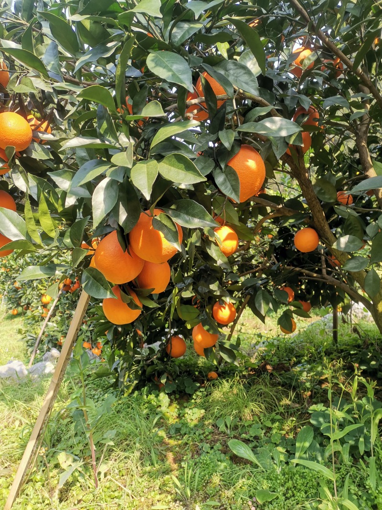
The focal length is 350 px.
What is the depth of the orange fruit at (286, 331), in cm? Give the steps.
Edge pixels: (281, 331), (295, 323)
Physical span: about 8.6 cm
Apparent span = sqrt((295 - 281)^2 + (331 - 323)^2) = 16 px
Distance = focal length * physical span / apparent span = 350 * 8.6 / 16 = 188.1 cm
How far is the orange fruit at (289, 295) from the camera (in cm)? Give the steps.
Edge pixels: (284, 286), (292, 301)
Physical span: about 9.3 cm
Apparent span = sqrt((292 - 284)^2 + (301 - 286)^2) = 17 px
Distance = focal length * physical span / apparent span = 350 * 9.3 / 17 = 191.5 cm
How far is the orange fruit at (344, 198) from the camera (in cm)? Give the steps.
Edge pixels: (336, 198), (352, 198)
Physical span: about 6.5 cm
Apparent span = 352 - 336 = 16 px
Distance = focal length * physical span / apparent span = 350 * 6.5 / 16 = 142.2 cm
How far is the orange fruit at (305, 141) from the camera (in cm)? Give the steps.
Edge pixels: (309, 132), (287, 154)
Physical span: about 9.3 cm
Apparent span = sqrt((309 - 287)^2 + (154 - 132)^2) = 31 px
Distance = focal length * physical span / apparent span = 350 * 9.3 / 31 = 105.0 cm
